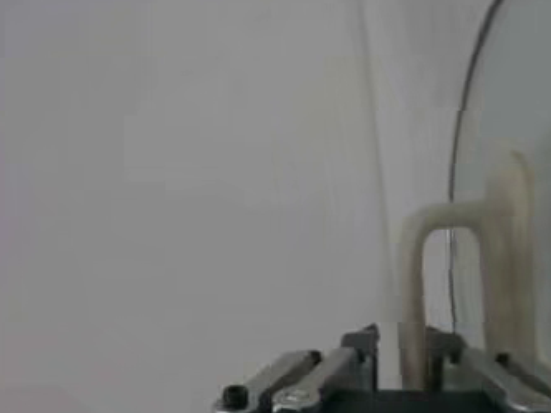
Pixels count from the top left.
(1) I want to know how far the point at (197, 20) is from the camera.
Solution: 55.1 centimeters
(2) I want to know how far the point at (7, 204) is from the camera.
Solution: 54.9 centimeters
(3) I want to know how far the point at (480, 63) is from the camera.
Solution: 31.5 centimeters
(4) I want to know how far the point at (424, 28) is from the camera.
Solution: 41.1 centimeters
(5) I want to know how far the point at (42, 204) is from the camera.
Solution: 54.9 centimeters
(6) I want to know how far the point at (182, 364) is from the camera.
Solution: 54.9 centimeters
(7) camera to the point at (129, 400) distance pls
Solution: 54.9 centimeters
